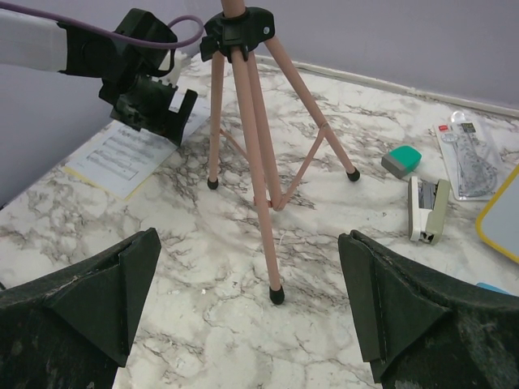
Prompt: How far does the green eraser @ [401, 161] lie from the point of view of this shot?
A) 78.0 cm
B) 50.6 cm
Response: B) 50.6 cm

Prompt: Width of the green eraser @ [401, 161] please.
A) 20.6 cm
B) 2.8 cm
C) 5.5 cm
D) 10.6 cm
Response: C) 5.5 cm

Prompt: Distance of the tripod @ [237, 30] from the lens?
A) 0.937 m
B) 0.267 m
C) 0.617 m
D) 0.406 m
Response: B) 0.267 m

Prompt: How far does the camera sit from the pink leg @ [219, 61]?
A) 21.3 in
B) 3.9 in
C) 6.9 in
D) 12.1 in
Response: D) 12.1 in

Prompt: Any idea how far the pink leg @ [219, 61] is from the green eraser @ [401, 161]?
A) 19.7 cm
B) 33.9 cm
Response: B) 33.9 cm

